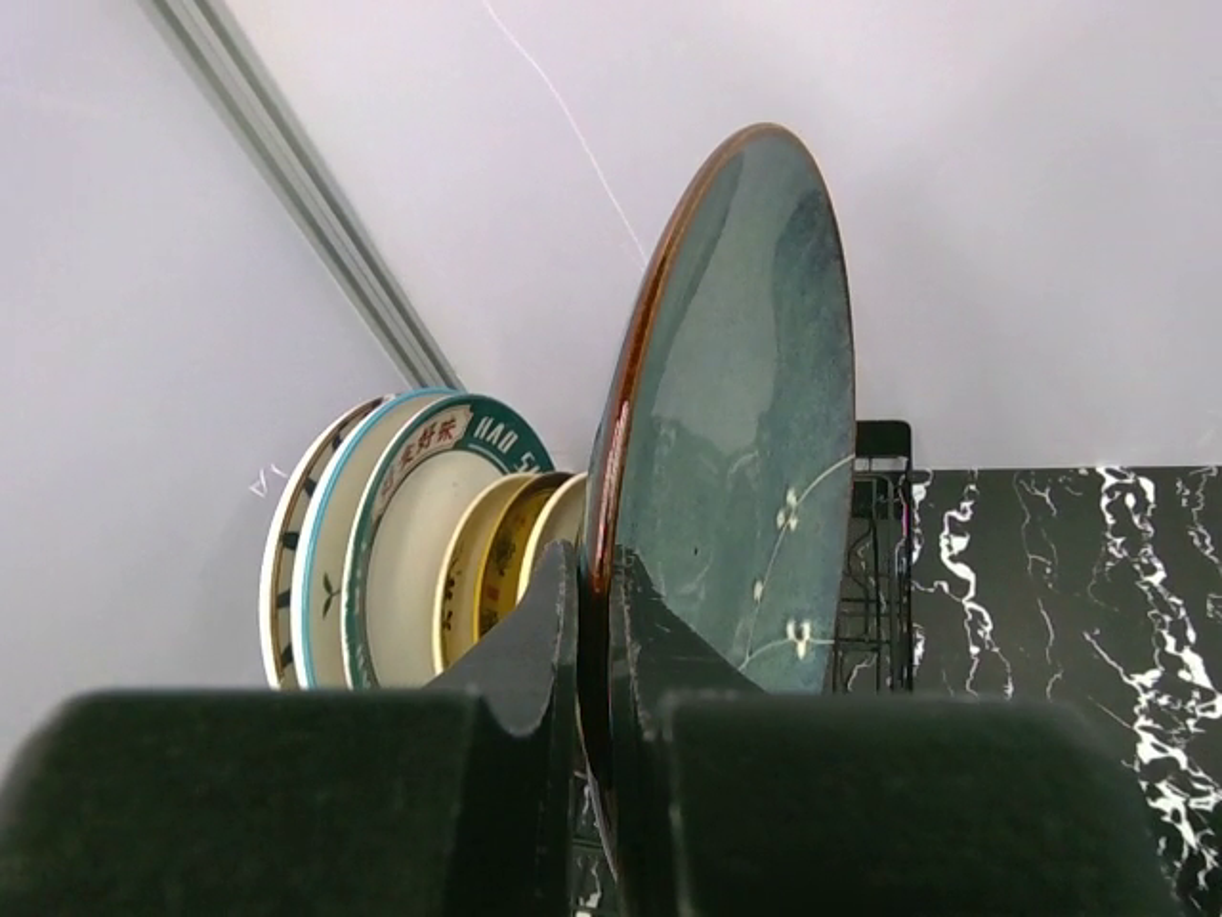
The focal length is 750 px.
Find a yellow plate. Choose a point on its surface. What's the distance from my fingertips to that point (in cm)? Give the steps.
Where the fingertips would meet: pixel (604, 562), depth ≈ 14.9 cm
Yellow plate: pixel (455, 593), depth ≈ 33.5 cm
Ahead = object depth - fingertip depth = 33.5 - 14.9 = 18.6 cm
Right of the fingertips ≈ -6.9 cm
Down from the fingertips ≈ 3.8 cm
Straight-line distance = √(ahead² + right² + down²) = √(18.6² + (-6.9)² + 3.8²) = 20.2 cm
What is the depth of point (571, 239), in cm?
55.2
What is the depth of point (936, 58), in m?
0.403
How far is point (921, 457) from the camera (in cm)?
67.3
